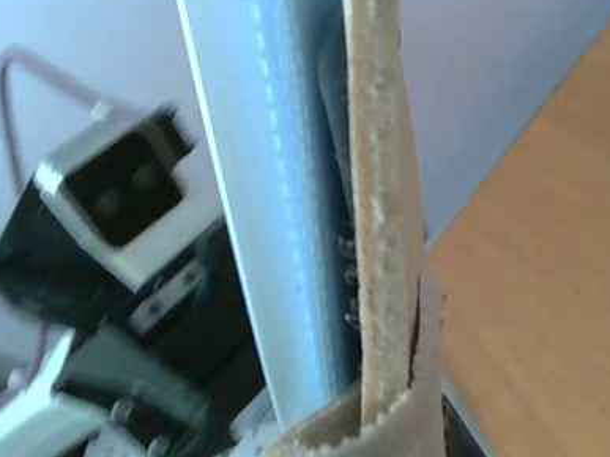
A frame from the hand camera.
In terms of distance to the camera, between pixel (82,268) and pixel (79,98) the larger belongs to pixel (79,98).
Relative to the camera, pixel (596,356) sits at a depth of 52 cm.
A straight line from pixel (549,273) to pixel (582,73) would be 25 cm long.
Pixel (194,122) lies at a distance from pixel (79,98) of about 12 cm.
Seen from the camera, pixel (582,73) lies at a depth of 68 cm.
